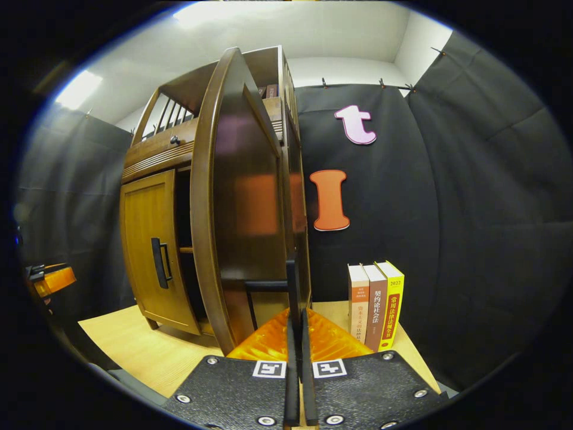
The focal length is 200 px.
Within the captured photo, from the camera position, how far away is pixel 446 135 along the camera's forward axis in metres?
0.614

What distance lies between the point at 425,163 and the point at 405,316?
0.927m

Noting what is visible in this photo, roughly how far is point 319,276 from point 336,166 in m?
0.620

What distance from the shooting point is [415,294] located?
0.736 m

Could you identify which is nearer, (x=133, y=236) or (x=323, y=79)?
(x=133, y=236)

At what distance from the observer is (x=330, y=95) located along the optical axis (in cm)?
93.7

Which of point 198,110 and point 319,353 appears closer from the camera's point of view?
point 319,353

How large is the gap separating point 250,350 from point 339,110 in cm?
116.6

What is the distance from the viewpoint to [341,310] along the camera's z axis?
2.368 ft

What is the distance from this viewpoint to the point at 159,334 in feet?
1.568

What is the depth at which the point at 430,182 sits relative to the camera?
76.7 cm

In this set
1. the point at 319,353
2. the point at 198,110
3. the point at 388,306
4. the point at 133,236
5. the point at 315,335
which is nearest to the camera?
the point at 319,353

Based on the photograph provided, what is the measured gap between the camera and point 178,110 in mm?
768

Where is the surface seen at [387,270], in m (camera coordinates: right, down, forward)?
(0.258, 0.163, 0.424)

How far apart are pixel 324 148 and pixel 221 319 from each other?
960mm

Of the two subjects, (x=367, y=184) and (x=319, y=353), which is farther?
(x=367, y=184)

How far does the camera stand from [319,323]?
0.339 ft

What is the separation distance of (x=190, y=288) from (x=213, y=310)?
443mm

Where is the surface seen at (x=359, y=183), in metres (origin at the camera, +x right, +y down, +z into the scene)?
(0.354, -0.178, 0.869)

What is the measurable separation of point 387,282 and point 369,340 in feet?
0.669

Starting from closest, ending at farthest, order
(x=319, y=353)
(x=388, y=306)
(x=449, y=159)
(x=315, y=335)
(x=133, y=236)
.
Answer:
1. (x=319, y=353)
2. (x=315, y=335)
3. (x=388, y=306)
4. (x=133, y=236)
5. (x=449, y=159)

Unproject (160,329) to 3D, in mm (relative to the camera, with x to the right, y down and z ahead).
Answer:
(-525, 518, 512)

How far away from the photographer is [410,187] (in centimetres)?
79.9
